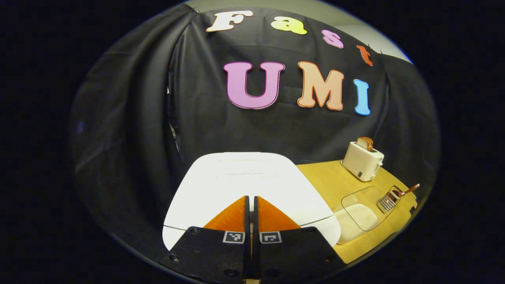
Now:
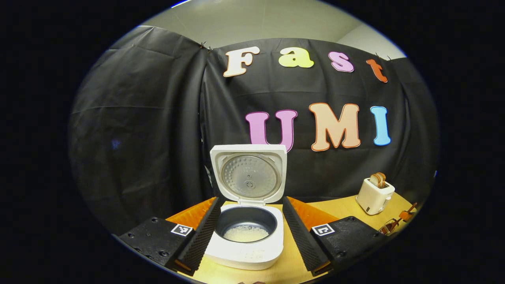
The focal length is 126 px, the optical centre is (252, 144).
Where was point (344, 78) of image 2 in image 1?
[333, 50]
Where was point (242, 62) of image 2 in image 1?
[231, 21]
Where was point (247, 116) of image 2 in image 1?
[226, 66]
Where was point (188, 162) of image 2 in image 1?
[150, 118]
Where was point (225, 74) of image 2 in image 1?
[208, 29]
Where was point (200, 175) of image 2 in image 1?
[164, 136]
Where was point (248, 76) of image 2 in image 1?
[235, 32]
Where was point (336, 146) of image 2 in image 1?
[321, 105]
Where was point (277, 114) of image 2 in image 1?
[262, 65]
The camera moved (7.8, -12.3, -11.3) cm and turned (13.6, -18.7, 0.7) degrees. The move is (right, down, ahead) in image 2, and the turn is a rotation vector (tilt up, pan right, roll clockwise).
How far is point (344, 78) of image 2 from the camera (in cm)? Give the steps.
In image 1: (333, 50)
Lens distortion: too large to triangulate
Depth ≈ 49.7 cm
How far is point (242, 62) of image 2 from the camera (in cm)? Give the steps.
In image 1: (231, 21)
Lens distortion: too large to triangulate
Depth ≈ 68.0 cm
